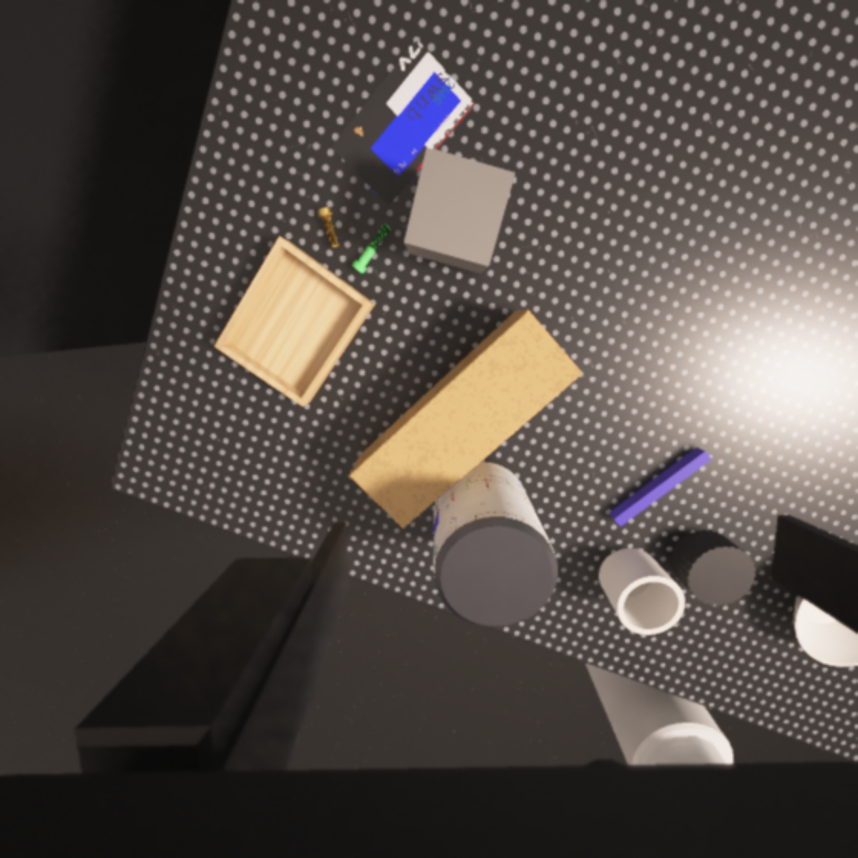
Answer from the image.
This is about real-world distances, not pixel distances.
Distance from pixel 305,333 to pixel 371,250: 8 cm
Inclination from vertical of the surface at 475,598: 90°
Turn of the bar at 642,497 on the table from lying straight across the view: 42°
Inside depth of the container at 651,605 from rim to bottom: 4 cm
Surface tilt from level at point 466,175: 0°
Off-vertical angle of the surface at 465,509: 0°
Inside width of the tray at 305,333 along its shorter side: 7 cm
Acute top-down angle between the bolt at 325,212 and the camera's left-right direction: 75°
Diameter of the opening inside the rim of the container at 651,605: 4 cm
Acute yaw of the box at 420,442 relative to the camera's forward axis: 43°
